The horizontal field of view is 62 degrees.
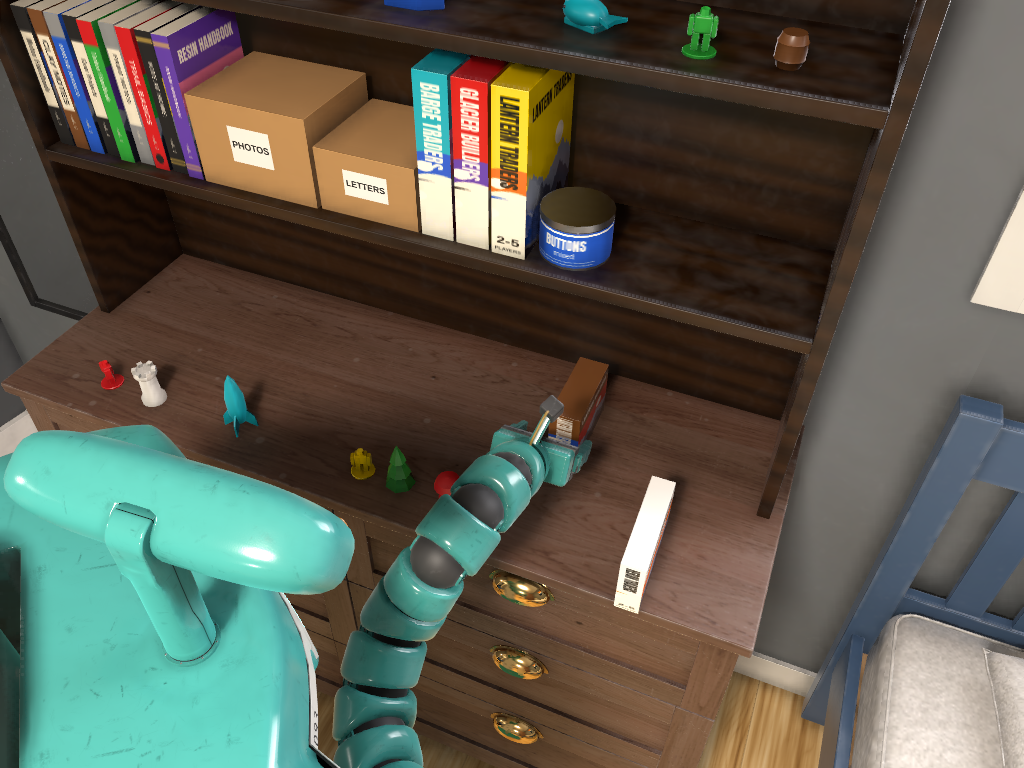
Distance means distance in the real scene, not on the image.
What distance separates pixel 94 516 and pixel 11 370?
208.9 cm

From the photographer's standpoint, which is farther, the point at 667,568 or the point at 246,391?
the point at 246,391

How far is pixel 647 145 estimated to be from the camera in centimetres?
120.4

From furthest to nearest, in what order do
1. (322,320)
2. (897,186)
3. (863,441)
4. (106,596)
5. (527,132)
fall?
(322,320)
(863,441)
(897,186)
(527,132)
(106,596)

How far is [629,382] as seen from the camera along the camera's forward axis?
1.493 m

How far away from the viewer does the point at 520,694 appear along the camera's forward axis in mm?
1498

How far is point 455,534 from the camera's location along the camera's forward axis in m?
0.966

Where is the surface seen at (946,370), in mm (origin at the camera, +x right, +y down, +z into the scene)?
(648, -20, 1273)

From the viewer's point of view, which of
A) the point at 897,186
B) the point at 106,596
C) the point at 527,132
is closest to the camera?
the point at 106,596

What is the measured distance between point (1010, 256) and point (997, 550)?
532 millimetres

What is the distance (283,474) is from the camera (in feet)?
4.362

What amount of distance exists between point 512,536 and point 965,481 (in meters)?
0.700

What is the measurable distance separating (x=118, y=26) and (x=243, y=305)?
56.8cm

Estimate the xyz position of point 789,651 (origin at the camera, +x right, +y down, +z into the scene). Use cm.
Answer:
(60.2, 58.0, 185.3)

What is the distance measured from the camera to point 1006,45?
0.979 meters

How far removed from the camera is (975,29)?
3.218 ft

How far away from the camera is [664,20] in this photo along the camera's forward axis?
1.015 metres

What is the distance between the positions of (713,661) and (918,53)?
0.804 m

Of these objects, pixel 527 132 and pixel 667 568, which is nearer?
pixel 527 132

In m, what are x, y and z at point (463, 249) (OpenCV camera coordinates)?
(-0.067, -0.187, 1.188)

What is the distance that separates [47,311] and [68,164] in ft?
2.983

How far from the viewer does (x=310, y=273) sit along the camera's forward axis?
64.81 inches

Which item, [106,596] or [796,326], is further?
[796,326]
